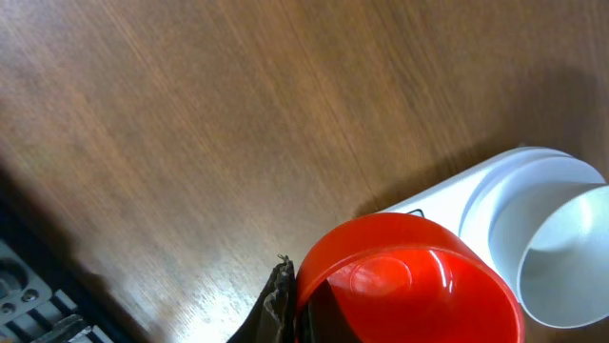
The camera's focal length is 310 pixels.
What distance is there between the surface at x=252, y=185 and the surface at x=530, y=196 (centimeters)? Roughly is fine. Around 22 centimeters, point to point.
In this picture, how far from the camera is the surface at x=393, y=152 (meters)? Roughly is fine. I'd say 0.27 meters.
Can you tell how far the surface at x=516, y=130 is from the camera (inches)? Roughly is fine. About 11 inches from the camera.
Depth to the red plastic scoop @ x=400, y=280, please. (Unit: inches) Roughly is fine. The red plastic scoop @ x=400, y=280 sits about 4 inches away.
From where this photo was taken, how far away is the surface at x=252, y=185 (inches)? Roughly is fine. Around 10 inches.
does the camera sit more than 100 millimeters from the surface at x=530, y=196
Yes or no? yes
